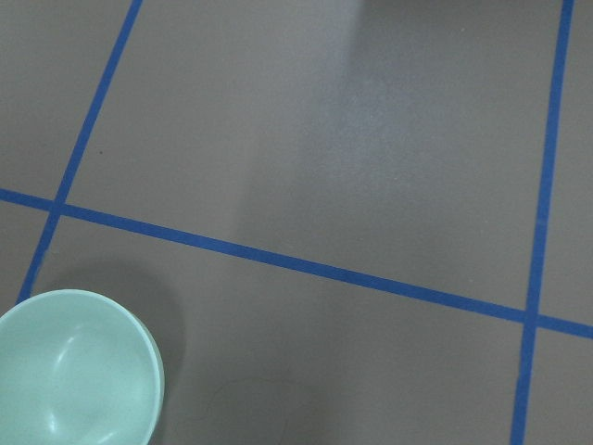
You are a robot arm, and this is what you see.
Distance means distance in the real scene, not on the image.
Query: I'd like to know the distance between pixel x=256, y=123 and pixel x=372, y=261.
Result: 14.5 centimeters
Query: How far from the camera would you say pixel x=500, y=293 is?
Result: 32.3 centimeters
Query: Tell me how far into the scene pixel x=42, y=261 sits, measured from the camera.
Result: 33.1 centimeters
